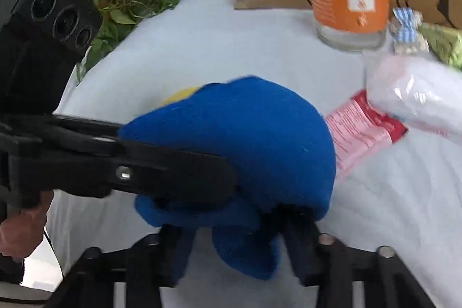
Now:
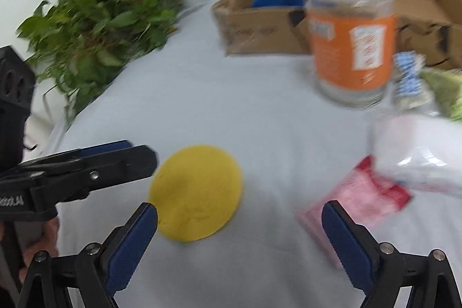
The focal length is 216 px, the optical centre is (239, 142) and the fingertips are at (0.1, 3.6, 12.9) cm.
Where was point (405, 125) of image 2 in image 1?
[398, 63]
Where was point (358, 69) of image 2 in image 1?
[351, 10]
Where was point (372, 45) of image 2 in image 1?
out of view
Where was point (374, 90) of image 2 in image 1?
[370, 35]
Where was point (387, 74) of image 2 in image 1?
[382, 21]
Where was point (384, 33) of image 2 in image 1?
out of view
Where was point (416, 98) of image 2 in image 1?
[413, 45]
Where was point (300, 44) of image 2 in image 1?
out of view
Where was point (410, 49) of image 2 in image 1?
[408, 6]
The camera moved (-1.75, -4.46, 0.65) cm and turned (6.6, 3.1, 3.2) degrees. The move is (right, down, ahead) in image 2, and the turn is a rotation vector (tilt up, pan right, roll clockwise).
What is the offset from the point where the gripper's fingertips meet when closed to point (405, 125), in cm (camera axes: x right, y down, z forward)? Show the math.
Same point in image 1: (398, 63)
Lens distortion: too large to triangulate
Depth ≈ 15.3 cm
Right of the camera ≈ 15.1 cm
Down from the camera ≈ -1.6 cm
Offset = (right, down, depth) − fingertips = (15.1, -1.6, 15.3) − (0.1, 3.6, 12.9) = (15.0, -5.2, 2.4) cm
Between the fingers? no
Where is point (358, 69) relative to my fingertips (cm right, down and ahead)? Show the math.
Same point in image 1: (351, 10)
Lens distortion: too large to triangulate
Depth ≈ 17.5 cm
Right of the camera ≈ 11.4 cm
Down from the camera ≈ -7.1 cm
Offset = (right, down, depth) − fingertips = (11.4, -7.1, 17.5) − (0.1, 3.6, 12.9) = (11.3, -10.7, 4.6) cm
Between the fingers? no
